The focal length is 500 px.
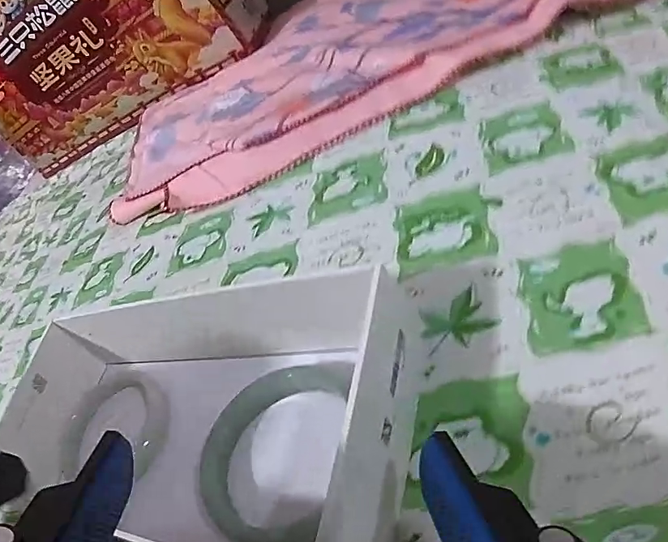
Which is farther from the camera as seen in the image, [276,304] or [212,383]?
[212,383]

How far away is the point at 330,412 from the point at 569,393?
0.083m

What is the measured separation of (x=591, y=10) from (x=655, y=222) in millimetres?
199

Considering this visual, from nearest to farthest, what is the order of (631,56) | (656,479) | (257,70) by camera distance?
1. (656,479)
2. (631,56)
3. (257,70)

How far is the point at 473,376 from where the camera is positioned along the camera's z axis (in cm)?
15.9

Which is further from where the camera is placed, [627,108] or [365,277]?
[627,108]

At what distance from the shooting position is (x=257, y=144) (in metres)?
0.311

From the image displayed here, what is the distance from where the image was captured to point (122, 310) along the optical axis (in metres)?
0.205

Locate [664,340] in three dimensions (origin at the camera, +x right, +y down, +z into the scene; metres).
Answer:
(0.106, 0.019, 0.133)

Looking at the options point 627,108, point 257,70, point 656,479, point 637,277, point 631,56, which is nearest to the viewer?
point 656,479

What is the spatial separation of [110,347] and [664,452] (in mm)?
244

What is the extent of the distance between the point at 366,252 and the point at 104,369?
155mm

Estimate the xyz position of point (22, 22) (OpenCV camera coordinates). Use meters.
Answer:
(-0.349, -0.303, 0.446)

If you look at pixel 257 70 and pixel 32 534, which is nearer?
pixel 32 534

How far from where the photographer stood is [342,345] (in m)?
0.186

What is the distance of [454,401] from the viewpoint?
15.6 centimetres

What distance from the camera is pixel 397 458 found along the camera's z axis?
14.2cm

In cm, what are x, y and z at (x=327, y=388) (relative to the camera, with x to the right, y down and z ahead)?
(-0.2, 4.3, 17.8)

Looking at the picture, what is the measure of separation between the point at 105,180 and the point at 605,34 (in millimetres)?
447

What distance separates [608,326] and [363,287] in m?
0.083

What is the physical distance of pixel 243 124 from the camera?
34.1 cm

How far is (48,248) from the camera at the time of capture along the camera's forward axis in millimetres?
426

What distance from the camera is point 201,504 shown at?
171 mm
